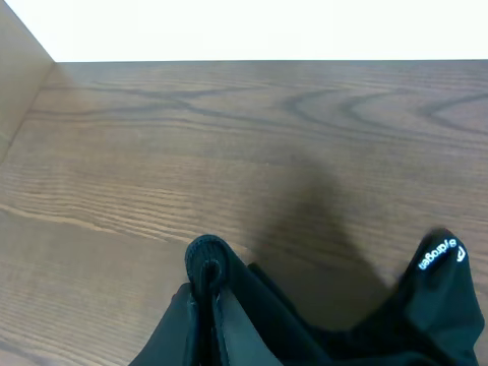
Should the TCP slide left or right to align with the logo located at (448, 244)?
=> Right
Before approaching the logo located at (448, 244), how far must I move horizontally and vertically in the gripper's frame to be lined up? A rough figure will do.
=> 0.28 meters right, 0.16 meters down
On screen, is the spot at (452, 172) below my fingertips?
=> No
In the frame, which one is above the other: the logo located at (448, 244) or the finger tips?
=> The logo located at (448, 244)
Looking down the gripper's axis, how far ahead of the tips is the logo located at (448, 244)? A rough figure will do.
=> ~0.24 meters
